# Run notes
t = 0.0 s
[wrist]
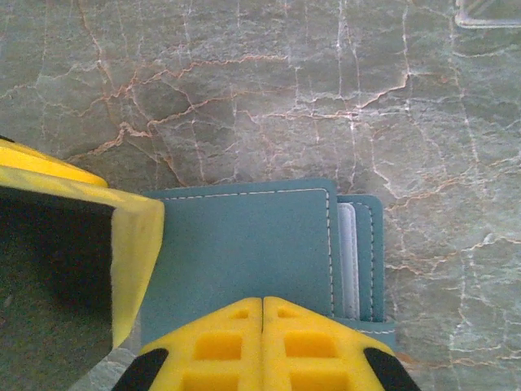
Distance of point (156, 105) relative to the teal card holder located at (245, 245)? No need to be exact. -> Approximately 6cm.
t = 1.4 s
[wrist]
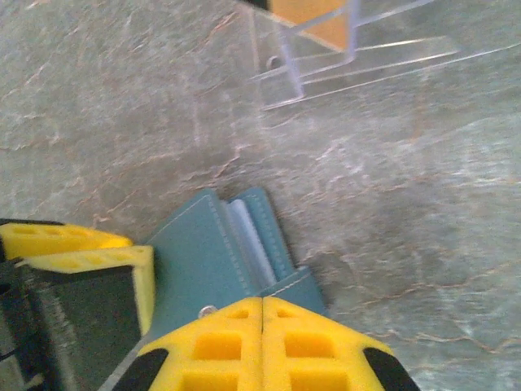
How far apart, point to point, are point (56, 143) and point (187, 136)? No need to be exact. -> Somewhere around 11cm.
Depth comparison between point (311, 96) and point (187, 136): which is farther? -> Point (187, 136) is the farther one.
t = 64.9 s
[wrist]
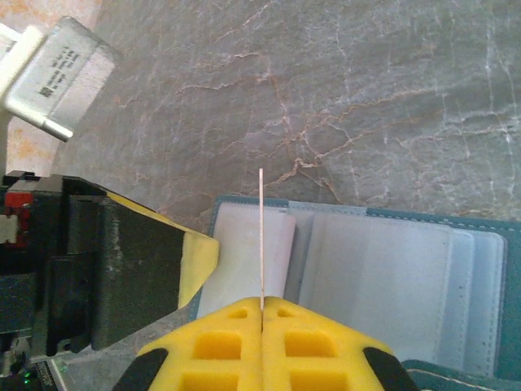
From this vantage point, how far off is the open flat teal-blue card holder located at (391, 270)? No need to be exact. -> Close to 12cm.
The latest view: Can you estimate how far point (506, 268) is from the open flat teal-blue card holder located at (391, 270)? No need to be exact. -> My estimate is 4cm.
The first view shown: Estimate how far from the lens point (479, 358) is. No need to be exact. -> Looks like 10cm.
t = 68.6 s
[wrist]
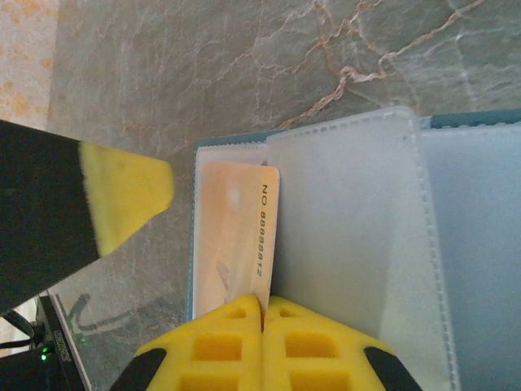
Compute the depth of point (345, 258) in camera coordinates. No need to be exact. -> About 7cm.
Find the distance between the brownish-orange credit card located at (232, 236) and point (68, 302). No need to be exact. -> 29cm or so.
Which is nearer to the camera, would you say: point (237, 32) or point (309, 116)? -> Going with point (309, 116).
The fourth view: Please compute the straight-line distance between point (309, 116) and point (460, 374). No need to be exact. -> Somewhere around 8cm.
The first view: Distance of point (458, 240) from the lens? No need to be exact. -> Around 10cm.
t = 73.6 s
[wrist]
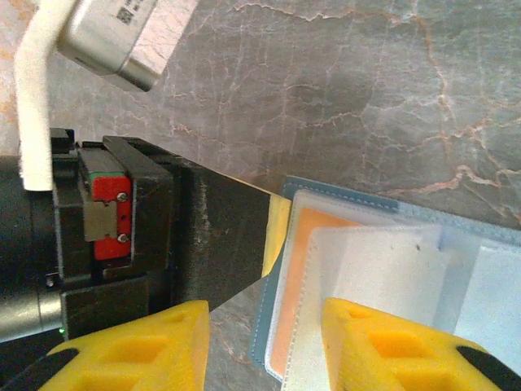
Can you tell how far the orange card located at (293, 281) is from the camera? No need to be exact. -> I'd say 16cm.
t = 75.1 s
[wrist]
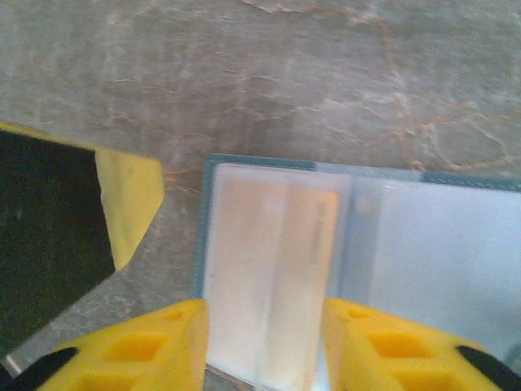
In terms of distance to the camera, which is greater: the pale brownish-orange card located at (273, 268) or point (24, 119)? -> Point (24, 119) lies farther out.
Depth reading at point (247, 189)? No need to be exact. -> Roughly 16cm.
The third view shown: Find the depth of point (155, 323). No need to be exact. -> Estimated at 22cm.
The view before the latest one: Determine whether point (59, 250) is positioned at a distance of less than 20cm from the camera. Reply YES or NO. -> YES.
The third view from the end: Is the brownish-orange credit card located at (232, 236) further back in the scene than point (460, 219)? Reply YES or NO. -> YES.
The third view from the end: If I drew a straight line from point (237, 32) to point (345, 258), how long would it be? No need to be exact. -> The distance is about 10cm.
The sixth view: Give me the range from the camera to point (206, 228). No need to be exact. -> Around 17cm.
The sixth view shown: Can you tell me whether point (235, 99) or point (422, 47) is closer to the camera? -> I'd say point (422, 47).
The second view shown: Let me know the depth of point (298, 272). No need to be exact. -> Around 14cm.
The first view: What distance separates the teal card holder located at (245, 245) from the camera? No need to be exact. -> Around 10cm.
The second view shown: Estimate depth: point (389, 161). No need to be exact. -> Around 13cm.
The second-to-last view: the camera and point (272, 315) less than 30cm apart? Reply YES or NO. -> YES.
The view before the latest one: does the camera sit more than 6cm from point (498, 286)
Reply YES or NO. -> YES.
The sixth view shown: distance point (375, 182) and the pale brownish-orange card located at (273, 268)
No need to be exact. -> Roughly 6cm.
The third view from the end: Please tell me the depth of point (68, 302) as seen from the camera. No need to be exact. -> Close to 31cm.
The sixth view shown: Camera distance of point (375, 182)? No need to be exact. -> The camera is 13cm from point (375, 182).
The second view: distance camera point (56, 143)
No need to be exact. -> That's 21cm.
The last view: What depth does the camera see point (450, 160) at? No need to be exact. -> Depth: 12cm.
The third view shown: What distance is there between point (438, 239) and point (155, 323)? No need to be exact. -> Close to 19cm.
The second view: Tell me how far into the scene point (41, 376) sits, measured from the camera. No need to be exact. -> Maybe 11cm.
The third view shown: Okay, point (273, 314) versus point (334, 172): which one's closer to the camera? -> Point (273, 314) is closer to the camera.
